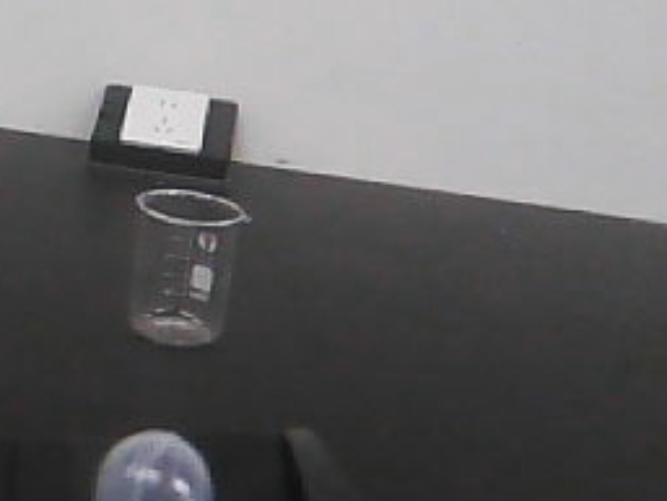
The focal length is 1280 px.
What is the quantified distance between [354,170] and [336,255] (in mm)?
288

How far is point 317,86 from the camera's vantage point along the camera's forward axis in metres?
1.404

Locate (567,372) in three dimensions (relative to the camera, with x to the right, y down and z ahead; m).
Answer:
(0.170, 0.090, 0.993)

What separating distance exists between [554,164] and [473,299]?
37.2 centimetres

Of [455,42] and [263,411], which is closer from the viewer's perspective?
[263,411]

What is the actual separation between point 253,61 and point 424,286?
396 mm

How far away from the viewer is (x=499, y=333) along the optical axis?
1.045 metres

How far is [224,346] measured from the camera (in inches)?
36.36

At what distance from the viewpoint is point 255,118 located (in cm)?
141.5

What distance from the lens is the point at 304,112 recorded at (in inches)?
55.66

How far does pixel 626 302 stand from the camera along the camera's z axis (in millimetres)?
1172

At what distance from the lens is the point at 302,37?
1386 millimetres

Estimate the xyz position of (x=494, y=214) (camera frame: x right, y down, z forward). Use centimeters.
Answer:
(16.6, -3.9, 137.9)

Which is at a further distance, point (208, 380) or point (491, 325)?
point (491, 325)

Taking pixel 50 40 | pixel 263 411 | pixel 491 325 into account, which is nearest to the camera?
pixel 263 411

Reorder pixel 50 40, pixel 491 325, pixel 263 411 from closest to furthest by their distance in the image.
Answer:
pixel 263 411 → pixel 491 325 → pixel 50 40

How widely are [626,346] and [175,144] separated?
51.6 cm

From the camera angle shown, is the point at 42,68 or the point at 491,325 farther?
the point at 42,68

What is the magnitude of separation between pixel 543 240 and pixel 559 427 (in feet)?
1.443

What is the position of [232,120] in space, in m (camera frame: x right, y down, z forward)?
(-0.109, -0.142, 1.387)

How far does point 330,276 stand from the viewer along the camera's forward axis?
110.5 cm

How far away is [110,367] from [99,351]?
0.089 ft

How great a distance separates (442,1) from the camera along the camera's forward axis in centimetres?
137.5
